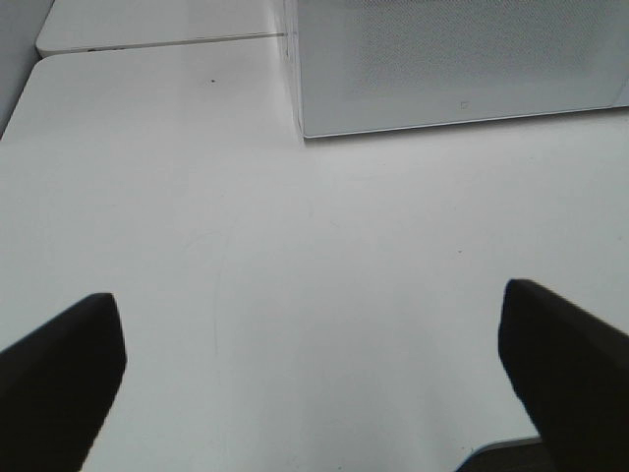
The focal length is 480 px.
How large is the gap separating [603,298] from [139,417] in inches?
15.08

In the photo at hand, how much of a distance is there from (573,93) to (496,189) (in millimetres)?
147

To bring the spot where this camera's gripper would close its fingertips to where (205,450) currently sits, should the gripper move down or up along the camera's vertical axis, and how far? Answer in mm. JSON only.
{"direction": "down", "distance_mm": 133}

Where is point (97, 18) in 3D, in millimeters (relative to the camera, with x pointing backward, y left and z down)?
(-748, 328, -300)

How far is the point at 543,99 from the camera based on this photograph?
1.749 feet

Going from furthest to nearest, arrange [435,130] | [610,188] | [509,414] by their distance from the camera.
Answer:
[435,130] → [610,188] → [509,414]

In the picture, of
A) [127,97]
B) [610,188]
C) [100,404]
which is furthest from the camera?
[127,97]

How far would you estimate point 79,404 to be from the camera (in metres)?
0.101

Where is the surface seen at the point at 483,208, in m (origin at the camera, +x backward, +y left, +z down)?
(-0.479, -0.168, -0.005)

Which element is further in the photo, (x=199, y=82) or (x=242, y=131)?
(x=199, y=82)

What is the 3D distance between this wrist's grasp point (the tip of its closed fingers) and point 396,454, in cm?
25.9

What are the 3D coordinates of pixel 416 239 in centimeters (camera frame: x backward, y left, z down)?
(-45.7, -9.8, 2.3)

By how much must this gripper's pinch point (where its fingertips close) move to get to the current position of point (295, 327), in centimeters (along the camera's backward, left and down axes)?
(-27.9, 1.4, 6.2)

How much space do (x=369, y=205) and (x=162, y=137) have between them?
0.841 feet

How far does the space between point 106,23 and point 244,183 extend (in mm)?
415

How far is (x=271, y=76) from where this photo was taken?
64.0cm

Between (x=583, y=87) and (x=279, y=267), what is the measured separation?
380 mm

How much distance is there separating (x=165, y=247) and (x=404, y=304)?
0.226 meters

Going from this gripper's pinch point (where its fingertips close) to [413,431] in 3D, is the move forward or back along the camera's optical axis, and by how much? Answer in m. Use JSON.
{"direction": "forward", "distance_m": 0.225}

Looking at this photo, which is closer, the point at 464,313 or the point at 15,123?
the point at 464,313

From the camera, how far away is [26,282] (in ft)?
1.433

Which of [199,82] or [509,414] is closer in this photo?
[509,414]

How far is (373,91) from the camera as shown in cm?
49.4

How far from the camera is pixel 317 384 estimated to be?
0.369m

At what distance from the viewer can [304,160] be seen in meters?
0.532

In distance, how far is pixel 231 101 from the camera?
60.5 cm

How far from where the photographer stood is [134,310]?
0.415 meters
